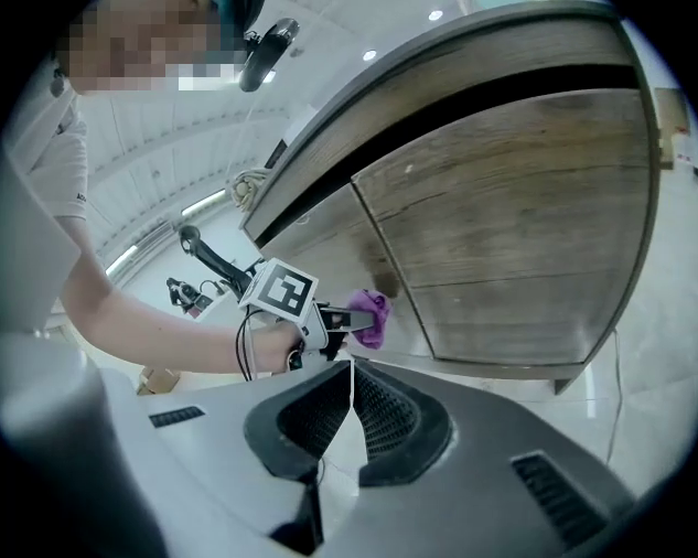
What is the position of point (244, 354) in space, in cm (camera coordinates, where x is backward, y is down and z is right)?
(-17.1, 9.0, -12.5)

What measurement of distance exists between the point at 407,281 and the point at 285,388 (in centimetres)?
24.5

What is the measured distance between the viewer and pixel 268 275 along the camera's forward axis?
0.607 ft

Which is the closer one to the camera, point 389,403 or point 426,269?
point 389,403

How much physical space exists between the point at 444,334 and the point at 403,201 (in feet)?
0.907

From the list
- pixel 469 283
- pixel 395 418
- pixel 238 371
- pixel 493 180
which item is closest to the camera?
pixel 395 418

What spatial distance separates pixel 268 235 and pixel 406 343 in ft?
1.468

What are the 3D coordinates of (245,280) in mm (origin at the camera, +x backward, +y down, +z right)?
(-1091, 12, -744)

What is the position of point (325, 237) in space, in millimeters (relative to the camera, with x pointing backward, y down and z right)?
(-300, -76, -43)

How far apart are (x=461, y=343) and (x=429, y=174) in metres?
0.325

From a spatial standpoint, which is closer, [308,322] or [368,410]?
[368,410]

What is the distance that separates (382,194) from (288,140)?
167.86 inches

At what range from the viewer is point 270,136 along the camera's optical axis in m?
2.846

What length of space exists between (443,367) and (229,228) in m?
5.623

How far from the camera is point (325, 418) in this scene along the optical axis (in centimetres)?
7.9

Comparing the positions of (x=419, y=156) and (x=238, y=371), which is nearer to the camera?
(x=419, y=156)

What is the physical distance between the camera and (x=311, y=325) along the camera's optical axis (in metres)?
0.190

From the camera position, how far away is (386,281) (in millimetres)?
297

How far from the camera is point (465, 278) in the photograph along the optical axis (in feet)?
0.690

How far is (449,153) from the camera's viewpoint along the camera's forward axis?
0.130 m

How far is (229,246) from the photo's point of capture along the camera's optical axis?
4243 mm

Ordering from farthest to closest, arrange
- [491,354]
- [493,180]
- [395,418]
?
[491,354] > [493,180] > [395,418]

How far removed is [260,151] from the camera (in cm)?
325.1
